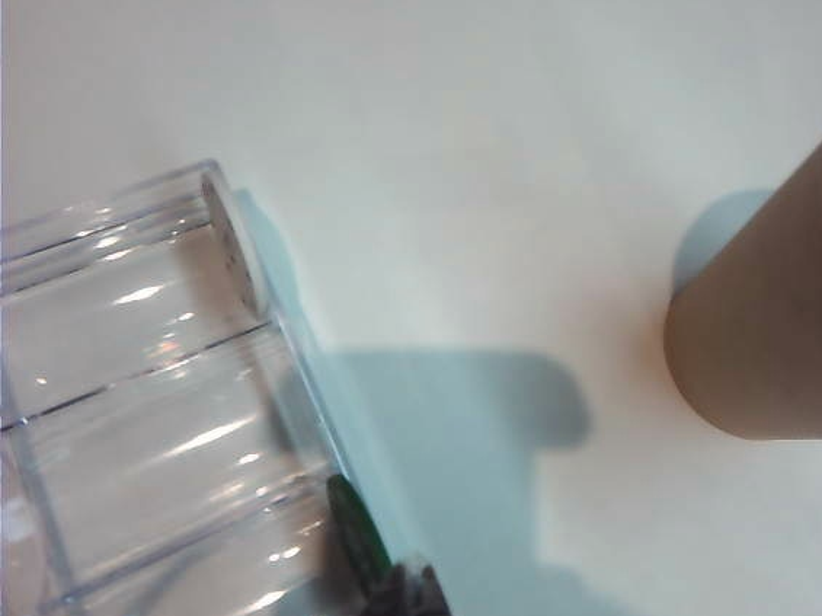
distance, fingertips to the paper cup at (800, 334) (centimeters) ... 9
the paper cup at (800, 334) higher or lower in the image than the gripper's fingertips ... higher
